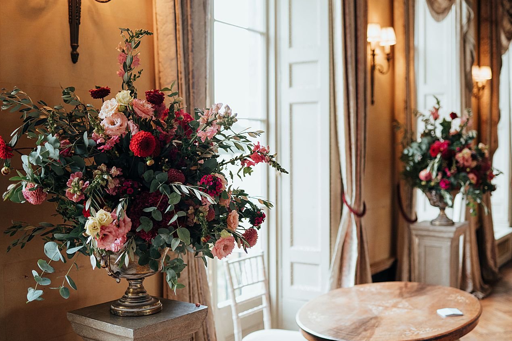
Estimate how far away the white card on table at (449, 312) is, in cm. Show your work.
Edge pixels: (437, 313), (461, 311)
True size: about 13.0 cm
Size in the image = sqrt((461 - 437)^2 + (313 - 311)^2) = 24 px
Focal length: about 530 px
Depth = focal length * true size / size in the image = 530 * 13.0 / 24 = 287.1 cm
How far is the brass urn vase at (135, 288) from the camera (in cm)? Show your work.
Edge pixels: (134, 255), (134, 316)
True size: about 22.2 cm
Size in the image = 316 - 255 = 61 px
Depth = focal length * true size / size in the image = 530 * 22.2 / 61 = 192.9 cm
